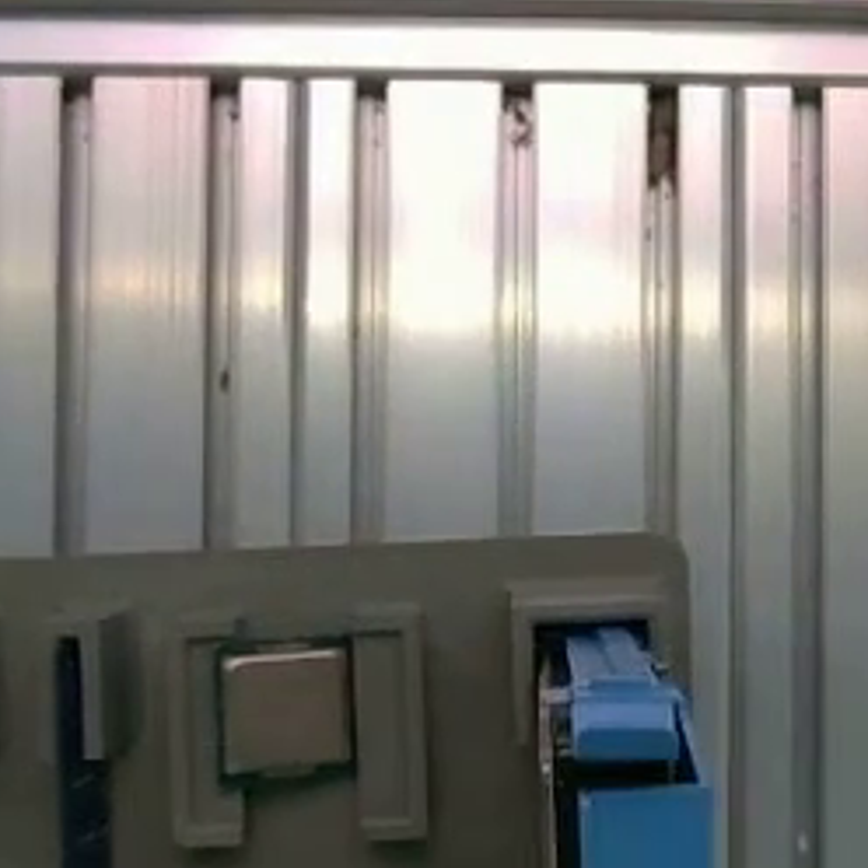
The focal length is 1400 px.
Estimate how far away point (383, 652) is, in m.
0.360
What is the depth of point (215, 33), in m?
0.379
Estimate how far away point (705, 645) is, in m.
0.379
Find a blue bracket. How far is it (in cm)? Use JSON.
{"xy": [645, 799], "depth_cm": 21.7}
